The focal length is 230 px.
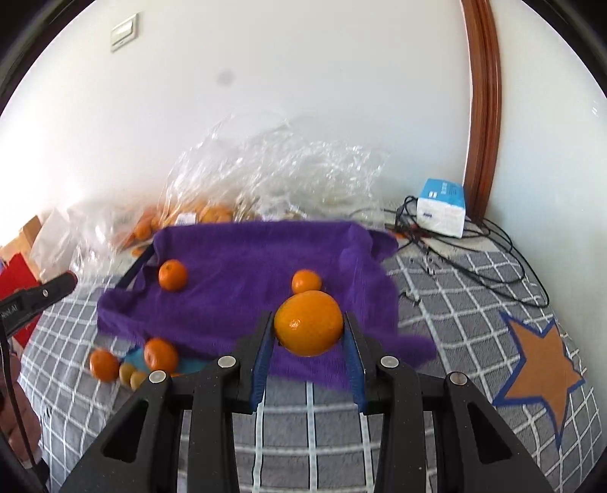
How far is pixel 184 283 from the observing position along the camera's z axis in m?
0.279

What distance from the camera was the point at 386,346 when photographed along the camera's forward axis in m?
0.164

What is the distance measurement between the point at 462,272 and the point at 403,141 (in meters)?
0.303

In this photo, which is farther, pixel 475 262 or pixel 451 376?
pixel 475 262

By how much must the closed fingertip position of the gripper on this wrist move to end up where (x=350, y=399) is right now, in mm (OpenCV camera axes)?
(35, 83, 42)

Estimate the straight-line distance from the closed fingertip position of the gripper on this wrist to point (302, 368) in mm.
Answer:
75

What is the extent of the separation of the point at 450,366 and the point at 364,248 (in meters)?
0.169

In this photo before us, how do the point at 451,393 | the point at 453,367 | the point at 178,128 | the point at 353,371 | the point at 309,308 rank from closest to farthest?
1. the point at 451,393
2. the point at 353,371
3. the point at 309,308
4. the point at 453,367
5. the point at 178,128

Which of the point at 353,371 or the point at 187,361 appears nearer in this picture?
the point at 353,371

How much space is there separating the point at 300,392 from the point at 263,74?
499 millimetres

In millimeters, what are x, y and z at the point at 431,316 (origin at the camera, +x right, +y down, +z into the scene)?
(135, 64, 225)

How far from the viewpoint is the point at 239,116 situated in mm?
386

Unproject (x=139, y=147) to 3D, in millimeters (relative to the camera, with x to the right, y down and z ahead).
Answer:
(-391, -258, 394)

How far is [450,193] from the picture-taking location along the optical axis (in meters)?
0.356

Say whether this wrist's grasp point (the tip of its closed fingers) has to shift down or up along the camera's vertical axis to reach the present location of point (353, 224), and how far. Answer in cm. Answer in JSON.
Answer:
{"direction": "up", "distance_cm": 8.5}

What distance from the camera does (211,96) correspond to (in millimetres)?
355

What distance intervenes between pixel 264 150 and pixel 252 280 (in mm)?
257

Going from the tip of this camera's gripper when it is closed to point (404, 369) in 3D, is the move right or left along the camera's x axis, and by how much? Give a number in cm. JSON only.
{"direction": "right", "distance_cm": 3.2}

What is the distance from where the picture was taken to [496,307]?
0.722 ft

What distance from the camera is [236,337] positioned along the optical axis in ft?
0.737

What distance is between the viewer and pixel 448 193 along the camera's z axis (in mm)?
357

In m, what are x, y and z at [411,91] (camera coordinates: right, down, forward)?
(0.213, -0.344, 0.355)

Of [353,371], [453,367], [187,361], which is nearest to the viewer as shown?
[353,371]

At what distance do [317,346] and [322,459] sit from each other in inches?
4.69

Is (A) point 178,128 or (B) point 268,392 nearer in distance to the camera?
(B) point 268,392

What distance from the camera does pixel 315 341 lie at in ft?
0.325

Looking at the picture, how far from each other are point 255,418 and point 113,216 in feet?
1.551
